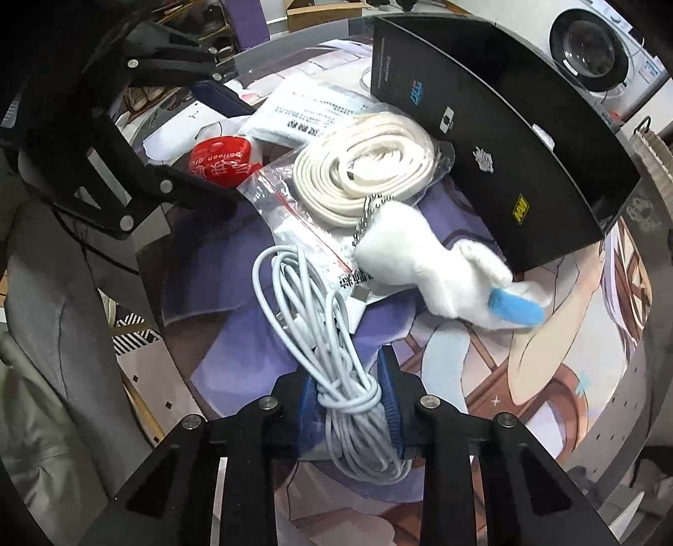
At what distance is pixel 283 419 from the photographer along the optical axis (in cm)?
7.0

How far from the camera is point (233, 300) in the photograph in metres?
0.13

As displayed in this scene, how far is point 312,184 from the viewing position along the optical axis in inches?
4.97

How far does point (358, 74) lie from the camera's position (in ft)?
0.53

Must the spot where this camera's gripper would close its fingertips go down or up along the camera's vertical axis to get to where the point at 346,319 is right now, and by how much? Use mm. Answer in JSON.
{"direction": "up", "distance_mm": 24}

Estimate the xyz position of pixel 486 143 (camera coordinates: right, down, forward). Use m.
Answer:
(0.067, -0.072, 0.098)

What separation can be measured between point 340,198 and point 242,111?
10.4 centimetres

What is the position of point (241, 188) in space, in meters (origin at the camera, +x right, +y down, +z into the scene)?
(-0.062, -0.059, 0.131)

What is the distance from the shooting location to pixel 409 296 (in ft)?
0.43

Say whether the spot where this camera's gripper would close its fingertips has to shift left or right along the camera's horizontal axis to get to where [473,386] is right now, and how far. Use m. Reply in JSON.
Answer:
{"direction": "right", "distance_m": 0.066}

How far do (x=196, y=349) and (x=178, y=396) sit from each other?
3.5cm

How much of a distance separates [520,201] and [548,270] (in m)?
0.07

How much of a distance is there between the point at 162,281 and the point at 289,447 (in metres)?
0.14

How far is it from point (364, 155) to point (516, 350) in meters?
0.14

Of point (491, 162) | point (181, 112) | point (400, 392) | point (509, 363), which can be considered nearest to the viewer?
point (400, 392)

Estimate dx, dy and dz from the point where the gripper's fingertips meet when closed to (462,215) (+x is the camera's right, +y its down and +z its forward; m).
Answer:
(0.066, -0.081, 0.009)

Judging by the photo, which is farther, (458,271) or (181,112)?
(181,112)

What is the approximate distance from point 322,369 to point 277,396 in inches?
0.84

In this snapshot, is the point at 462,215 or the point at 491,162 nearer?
the point at 491,162

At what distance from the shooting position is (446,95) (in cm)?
9.8

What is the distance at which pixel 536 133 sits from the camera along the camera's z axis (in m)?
0.07

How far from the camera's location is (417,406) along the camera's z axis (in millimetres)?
73

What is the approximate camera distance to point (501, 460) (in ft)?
0.16

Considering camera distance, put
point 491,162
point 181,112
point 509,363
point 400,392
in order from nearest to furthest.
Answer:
point 400,392 → point 491,162 → point 509,363 → point 181,112

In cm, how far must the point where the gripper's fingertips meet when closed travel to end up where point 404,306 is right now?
3.9

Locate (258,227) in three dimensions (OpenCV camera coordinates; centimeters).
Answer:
(-5.2, -3.6, 13.8)

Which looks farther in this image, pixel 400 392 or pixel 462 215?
pixel 462 215
